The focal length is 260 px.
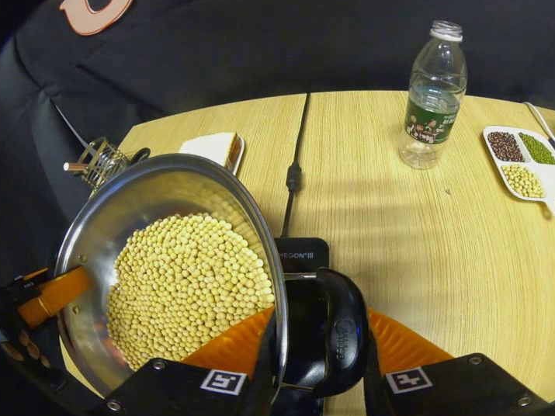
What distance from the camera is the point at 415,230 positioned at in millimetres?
288

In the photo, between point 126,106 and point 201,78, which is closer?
point 201,78

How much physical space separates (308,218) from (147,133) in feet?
1.886

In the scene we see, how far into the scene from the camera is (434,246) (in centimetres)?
26.8

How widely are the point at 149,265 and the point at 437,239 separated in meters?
0.336

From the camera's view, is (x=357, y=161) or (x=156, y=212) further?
(x=357, y=161)

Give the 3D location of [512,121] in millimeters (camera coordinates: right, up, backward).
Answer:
(457, 210, -318)

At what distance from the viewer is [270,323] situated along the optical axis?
118 millimetres

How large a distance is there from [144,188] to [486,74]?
2.289ft

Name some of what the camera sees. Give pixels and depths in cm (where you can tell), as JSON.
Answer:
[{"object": "table", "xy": [474, 267], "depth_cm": 23.4}, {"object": "induction cooktop", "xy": [302, 256]}]

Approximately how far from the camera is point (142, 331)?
200mm

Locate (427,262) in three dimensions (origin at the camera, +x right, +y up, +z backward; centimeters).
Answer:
(17.8, -7.3, -26.1)

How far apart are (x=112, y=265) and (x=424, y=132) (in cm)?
42.2

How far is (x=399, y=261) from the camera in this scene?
0.901 feet

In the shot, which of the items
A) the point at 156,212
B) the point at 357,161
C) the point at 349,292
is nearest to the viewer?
the point at 349,292

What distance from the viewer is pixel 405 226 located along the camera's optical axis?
0.296 m

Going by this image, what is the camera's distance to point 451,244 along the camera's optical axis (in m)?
0.261

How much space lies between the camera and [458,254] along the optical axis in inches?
9.86
